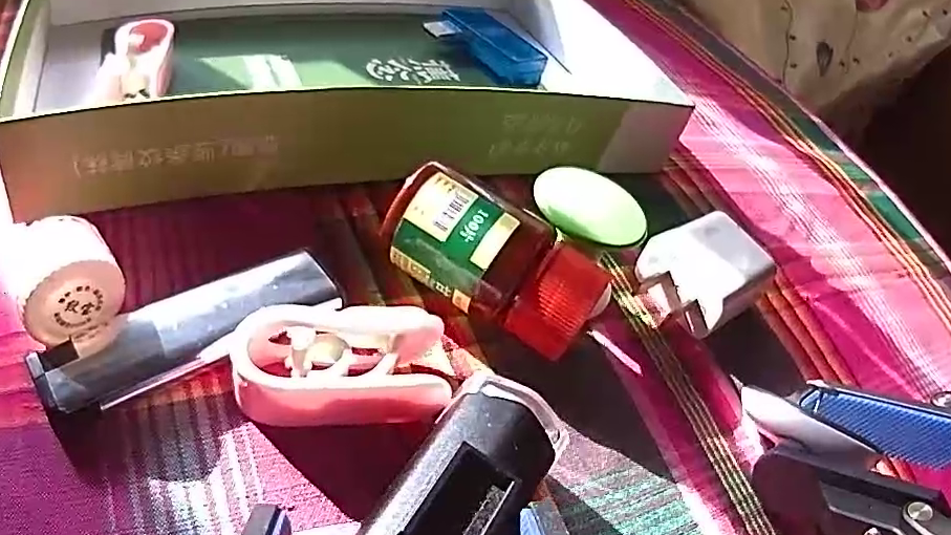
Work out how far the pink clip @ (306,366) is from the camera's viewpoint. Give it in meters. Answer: About 0.137 m.
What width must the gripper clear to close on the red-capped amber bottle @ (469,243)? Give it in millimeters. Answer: About 30 mm.
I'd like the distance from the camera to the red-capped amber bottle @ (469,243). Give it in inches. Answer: About 6.0 in.
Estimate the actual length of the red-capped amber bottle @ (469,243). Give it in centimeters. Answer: About 5.6 cm.
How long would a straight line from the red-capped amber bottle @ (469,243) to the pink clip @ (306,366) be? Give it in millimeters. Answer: About 49 mm.
